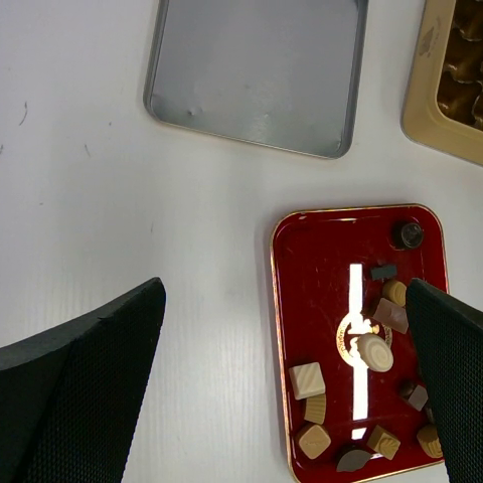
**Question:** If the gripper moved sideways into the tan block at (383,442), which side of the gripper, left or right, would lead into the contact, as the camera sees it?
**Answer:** Right.

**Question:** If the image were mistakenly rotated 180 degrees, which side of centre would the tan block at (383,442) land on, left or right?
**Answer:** Left.

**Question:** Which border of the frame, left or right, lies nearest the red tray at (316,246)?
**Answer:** Right.

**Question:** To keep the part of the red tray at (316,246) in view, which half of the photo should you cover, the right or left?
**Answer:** Left.

